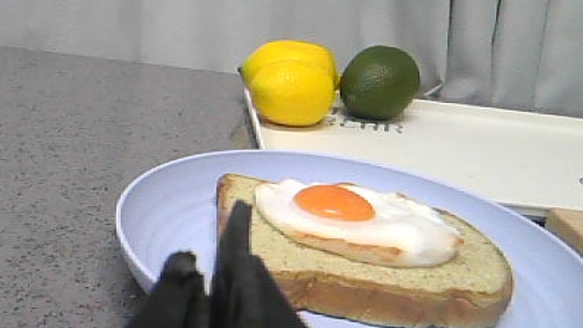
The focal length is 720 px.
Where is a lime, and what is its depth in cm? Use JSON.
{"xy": [379, 84], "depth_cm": 63.6}
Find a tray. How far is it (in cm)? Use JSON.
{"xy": [533, 162], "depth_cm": 60.5}
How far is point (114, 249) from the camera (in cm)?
36.5
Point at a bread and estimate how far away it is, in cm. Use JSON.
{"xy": [458, 294], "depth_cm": 31.5}
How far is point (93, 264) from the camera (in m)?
0.349
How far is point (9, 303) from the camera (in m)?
0.306
